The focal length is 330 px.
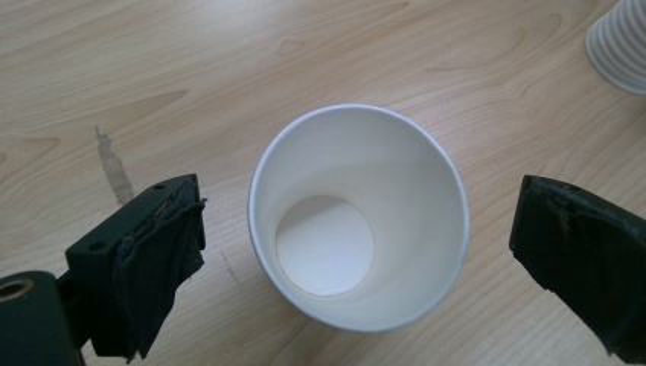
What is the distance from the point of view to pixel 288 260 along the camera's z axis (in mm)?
172

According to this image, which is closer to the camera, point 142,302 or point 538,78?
point 142,302

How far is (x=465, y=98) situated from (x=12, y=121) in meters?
0.271

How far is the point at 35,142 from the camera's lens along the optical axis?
0.176m

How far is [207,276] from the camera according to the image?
165 millimetres

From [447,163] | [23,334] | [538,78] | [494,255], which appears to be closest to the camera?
[23,334]

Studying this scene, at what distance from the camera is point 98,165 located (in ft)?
0.578

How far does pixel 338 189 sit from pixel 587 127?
0.632 feet

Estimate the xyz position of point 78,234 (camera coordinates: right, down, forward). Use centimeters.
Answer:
(-12.2, 2.5, 16.3)

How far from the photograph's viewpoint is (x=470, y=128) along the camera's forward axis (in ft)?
0.717

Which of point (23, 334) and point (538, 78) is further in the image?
point (538, 78)

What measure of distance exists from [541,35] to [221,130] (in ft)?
0.838

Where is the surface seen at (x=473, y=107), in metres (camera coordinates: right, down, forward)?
(0.102, -0.052, 0.225)

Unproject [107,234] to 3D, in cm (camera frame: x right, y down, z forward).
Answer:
(-4.1, 1.0, 6.2)

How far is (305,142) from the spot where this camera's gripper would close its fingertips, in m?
0.027

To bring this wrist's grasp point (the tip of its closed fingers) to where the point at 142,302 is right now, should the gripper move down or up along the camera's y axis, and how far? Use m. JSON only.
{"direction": "down", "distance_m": 0.022}

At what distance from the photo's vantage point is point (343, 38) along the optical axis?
0.229 meters

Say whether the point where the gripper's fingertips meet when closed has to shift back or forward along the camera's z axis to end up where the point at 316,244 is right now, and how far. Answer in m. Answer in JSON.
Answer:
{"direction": "forward", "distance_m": 0.066}

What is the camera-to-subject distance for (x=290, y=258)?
6.80 inches

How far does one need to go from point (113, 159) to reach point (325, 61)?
0.140 metres

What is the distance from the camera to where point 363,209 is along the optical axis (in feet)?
0.593

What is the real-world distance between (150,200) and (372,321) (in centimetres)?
6.9

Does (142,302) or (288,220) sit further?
(288,220)

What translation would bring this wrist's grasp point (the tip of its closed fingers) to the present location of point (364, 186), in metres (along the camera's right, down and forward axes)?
(0.010, 0.000, 0.049)

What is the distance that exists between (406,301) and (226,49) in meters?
0.186

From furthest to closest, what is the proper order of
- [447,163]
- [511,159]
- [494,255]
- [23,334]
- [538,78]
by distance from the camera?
[538,78] > [511,159] > [494,255] > [447,163] > [23,334]

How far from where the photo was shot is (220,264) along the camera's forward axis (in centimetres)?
16.8
